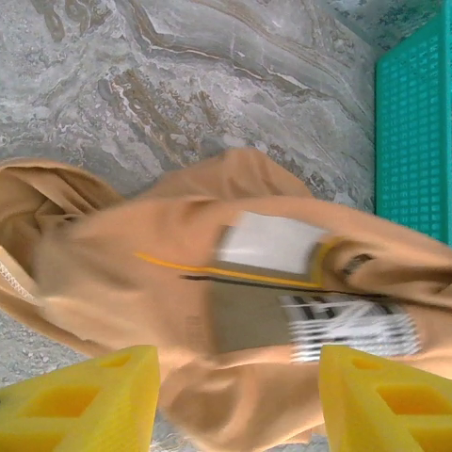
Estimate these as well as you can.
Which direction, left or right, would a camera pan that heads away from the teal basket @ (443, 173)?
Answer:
left
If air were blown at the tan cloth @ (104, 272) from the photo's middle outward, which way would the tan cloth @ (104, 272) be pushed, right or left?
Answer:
left
